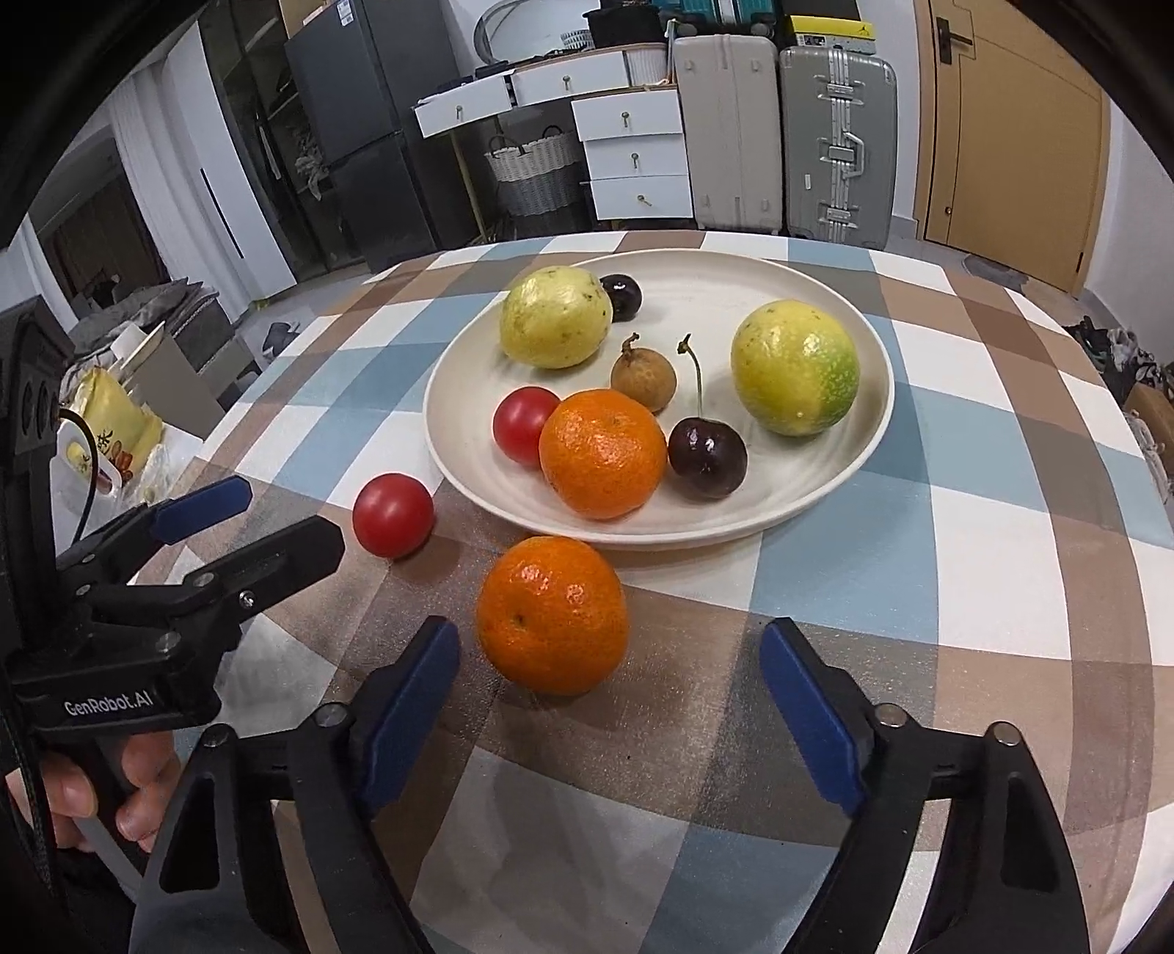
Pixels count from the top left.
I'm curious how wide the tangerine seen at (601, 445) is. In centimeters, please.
Approximately 3.9 cm.
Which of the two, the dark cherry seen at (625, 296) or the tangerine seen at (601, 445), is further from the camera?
The dark cherry.
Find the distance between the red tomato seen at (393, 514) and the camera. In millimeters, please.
Approximately 145 mm.
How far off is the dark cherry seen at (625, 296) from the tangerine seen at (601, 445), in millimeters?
Approximately 126 mm.
